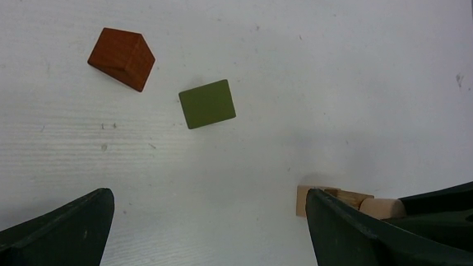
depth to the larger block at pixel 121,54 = 8.0 inches.
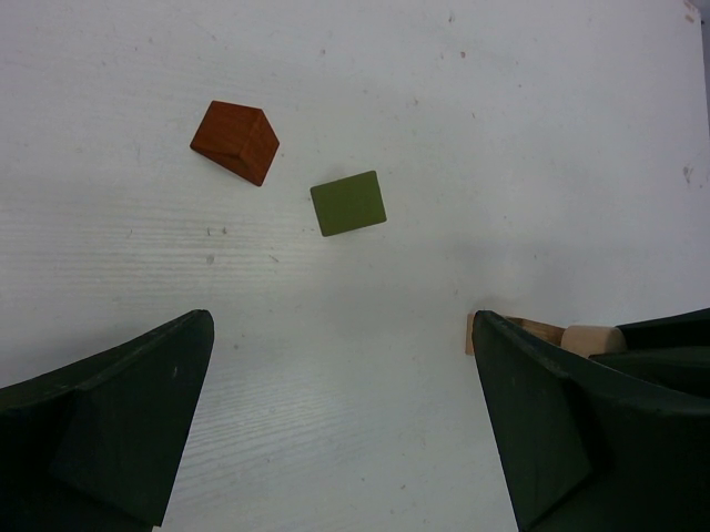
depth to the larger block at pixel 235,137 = 8.1 inches.
